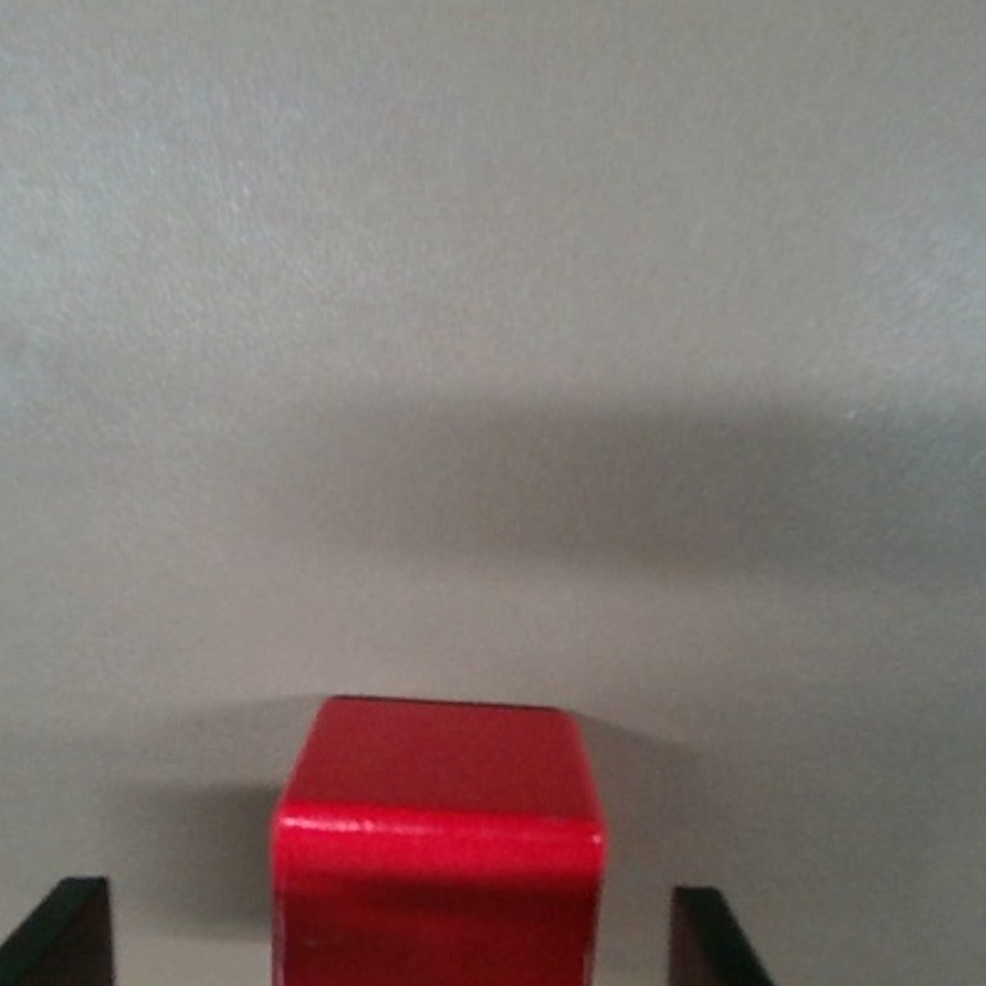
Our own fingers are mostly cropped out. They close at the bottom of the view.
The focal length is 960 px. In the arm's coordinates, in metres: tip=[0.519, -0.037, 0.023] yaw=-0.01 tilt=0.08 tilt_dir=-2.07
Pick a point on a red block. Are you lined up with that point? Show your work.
Red block: at (433, 930)
Going straight down, the gripper lands at: (392, 945)
Error right in the image ≈ 0.009 m
Error up in the image ≈ 0.012 m
Image right, in the arm's axes = (cos(yaw), sin(yaw)) = (cos(-0.01), sin(-0.01)) = (1.000, -0.010)
Image up, in the arm's axes = (-sin(yaw), cos(yaw)) = (0.010, 1.000)
Move = error right × image right + error up × image up = 0.009 × (1.000, -0.010) + 0.012 × (0.010, 1.000) = (0.009, 0.012) m
New position = tip + move = (0.519, -0.037) + (0.009, 0.012) = (0.528, -0.025) m
Length of the move = √(0.009² + 0.012²) = 0.015 m
Lined up (within 0.02 m)? 0.015 < 0.02, so yes
